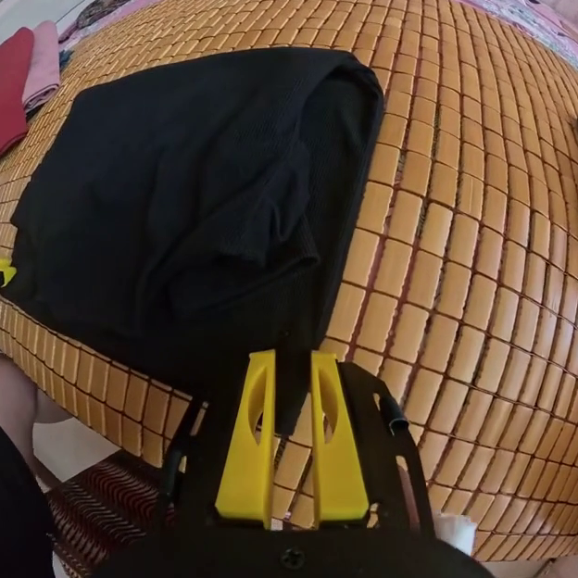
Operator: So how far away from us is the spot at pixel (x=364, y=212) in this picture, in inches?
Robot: 6.8 in
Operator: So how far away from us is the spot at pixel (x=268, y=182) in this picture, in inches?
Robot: 6.4 in
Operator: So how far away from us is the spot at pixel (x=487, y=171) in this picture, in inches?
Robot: 6.5 in
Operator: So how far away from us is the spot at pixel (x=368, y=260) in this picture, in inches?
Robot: 6.6 in
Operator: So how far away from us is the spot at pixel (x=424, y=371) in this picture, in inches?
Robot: 5.9 in
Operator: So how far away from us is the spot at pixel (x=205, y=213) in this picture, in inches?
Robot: 6.5 in
